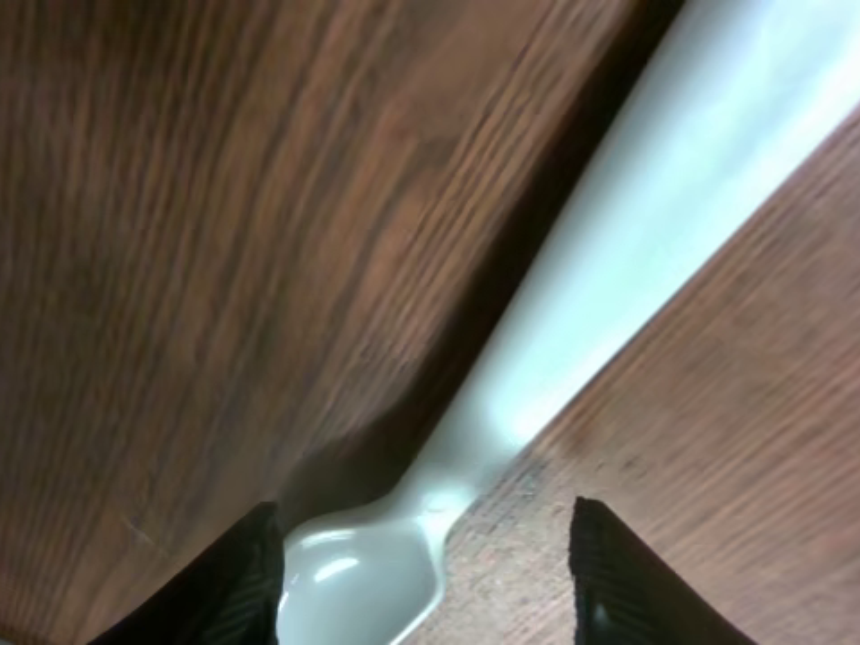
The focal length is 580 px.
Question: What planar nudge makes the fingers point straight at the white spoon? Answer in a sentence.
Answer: Getting the TCP in line with the white spoon takes 3.7 cm to the right and 7.0 cm up.

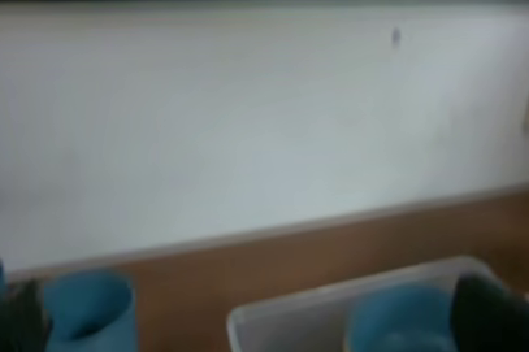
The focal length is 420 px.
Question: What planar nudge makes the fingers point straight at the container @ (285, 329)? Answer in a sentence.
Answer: Getting the TCP in line with the container @ (285, 329) takes 3.3 cm to the right and 29.3 cm down.

